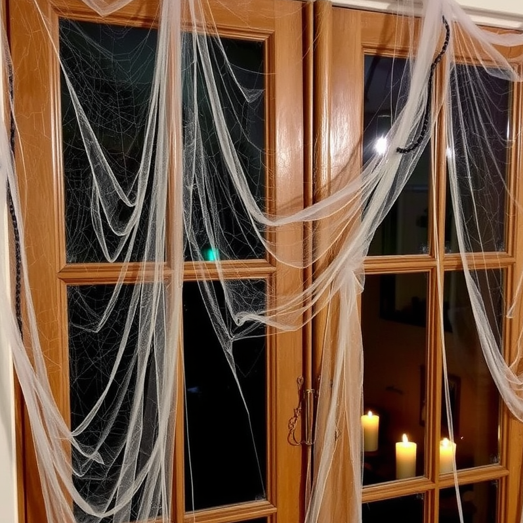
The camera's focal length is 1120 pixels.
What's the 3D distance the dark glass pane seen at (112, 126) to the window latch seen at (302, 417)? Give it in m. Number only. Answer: 0.79
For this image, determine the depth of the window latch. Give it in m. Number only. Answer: 2.59
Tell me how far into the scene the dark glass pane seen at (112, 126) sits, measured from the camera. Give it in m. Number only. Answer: 2.33
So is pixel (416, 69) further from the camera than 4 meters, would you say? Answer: no
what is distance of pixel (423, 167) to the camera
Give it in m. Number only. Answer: 2.66
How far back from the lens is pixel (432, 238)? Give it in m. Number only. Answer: 2.70
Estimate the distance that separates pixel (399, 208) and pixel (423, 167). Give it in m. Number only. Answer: 0.11
